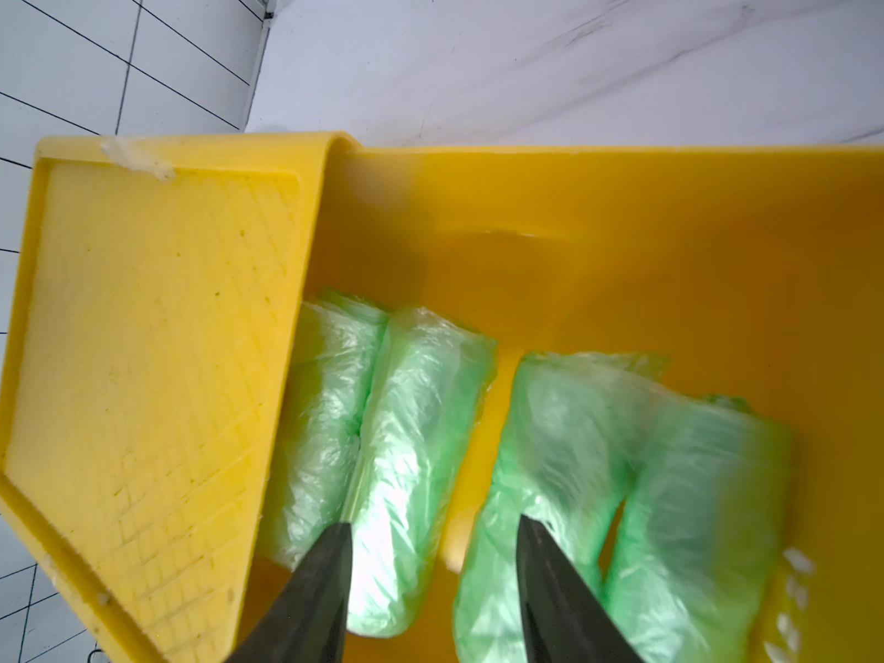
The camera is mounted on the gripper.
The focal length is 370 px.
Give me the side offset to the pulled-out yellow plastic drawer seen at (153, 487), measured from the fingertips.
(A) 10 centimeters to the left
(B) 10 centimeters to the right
(A)
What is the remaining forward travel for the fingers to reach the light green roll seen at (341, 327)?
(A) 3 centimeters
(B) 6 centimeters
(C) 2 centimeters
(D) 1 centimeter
(B)
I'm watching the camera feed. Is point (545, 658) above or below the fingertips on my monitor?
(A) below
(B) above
(A)
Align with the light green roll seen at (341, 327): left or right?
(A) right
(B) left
(B)
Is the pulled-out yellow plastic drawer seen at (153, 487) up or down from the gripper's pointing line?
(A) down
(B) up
(A)
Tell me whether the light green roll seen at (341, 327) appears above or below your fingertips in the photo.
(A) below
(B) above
(B)
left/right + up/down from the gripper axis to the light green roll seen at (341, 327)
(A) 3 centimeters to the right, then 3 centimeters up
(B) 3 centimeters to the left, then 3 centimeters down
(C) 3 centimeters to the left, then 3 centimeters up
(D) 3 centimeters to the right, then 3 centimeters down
(C)
